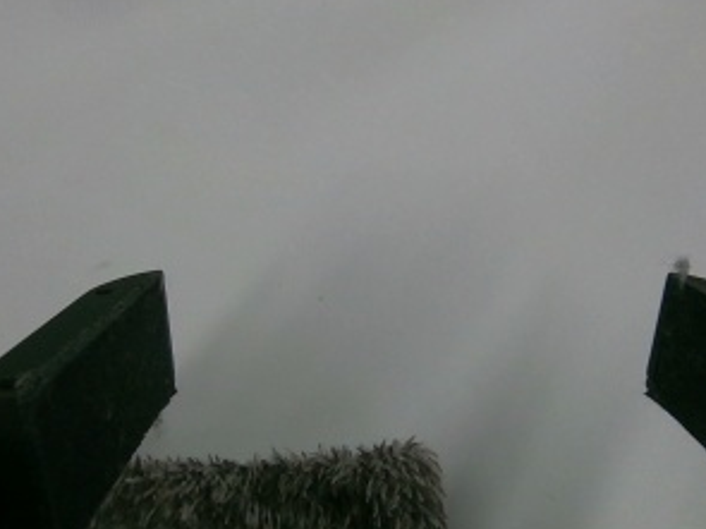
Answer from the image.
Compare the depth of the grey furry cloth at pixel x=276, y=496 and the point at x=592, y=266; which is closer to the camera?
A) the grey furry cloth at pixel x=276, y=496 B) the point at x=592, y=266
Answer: A)
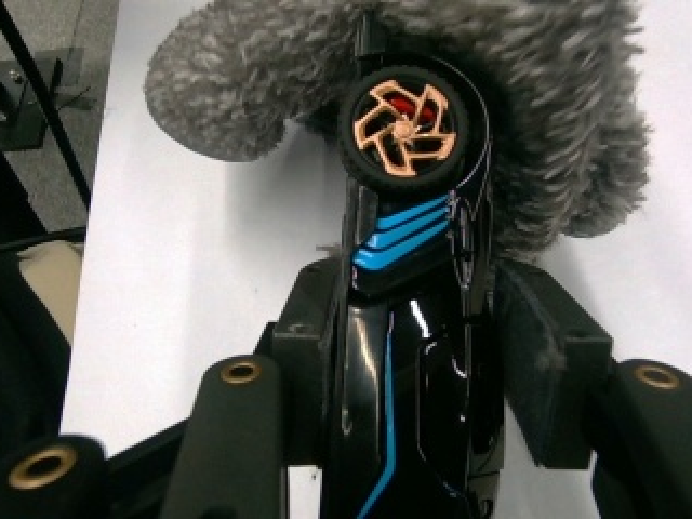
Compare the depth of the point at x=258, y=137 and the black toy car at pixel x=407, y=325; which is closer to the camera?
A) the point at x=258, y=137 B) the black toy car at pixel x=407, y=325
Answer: B)
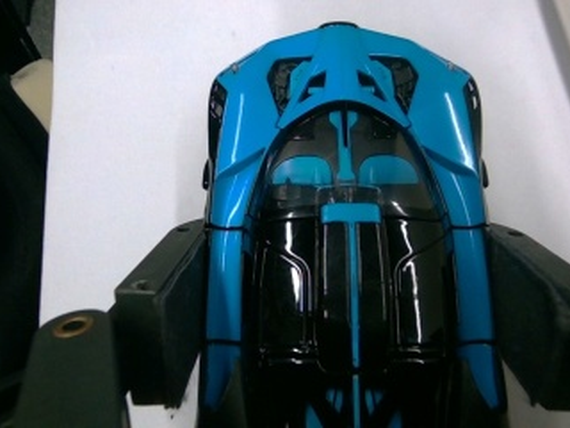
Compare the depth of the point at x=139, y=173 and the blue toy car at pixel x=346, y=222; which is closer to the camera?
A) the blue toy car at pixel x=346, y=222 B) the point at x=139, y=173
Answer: A)
